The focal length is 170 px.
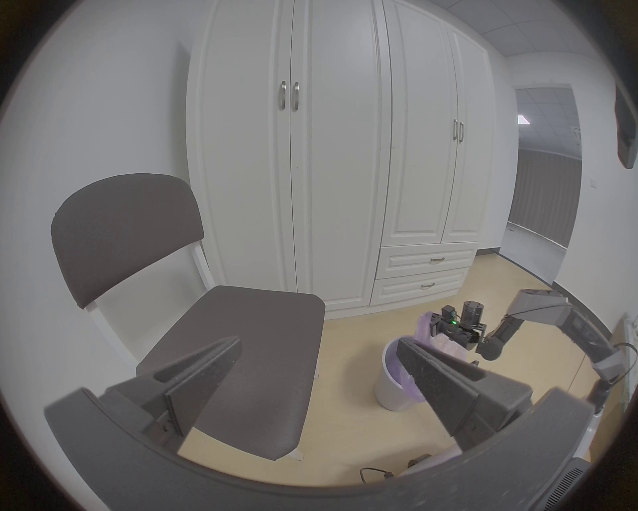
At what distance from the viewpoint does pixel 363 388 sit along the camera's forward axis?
592mm

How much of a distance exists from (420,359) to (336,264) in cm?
73.3

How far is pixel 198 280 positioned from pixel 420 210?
1.27 m

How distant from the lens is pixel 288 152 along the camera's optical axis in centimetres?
55.9

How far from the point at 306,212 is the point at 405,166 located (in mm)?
472

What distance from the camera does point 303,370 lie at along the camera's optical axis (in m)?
0.28

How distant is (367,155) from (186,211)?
2.126 feet

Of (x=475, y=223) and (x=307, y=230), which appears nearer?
(x=307, y=230)

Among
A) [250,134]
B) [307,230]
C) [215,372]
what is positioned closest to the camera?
[215,372]

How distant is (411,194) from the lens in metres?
0.70

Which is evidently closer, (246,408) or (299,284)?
(246,408)

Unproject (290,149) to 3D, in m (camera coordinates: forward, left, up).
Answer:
(0.554, 0.102, 0.385)

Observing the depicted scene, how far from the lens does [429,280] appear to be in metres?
0.95

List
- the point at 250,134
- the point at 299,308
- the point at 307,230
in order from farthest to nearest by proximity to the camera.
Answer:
1. the point at 307,230
2. the point at 250,134
3. the point at 299,308

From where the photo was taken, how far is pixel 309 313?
1.372ft

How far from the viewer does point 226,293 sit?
471 millimetres

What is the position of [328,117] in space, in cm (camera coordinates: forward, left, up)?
(52.0, -3.5, 50.3)

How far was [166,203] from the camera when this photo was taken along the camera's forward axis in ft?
1.06

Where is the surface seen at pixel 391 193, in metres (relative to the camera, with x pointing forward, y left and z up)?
(0.685, -0.317, 0.273)

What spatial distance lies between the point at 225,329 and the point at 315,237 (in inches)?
19.40

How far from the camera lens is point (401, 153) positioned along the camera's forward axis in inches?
24.13

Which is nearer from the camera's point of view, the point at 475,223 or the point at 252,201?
the point at 252,201

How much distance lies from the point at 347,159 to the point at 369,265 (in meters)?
0.49
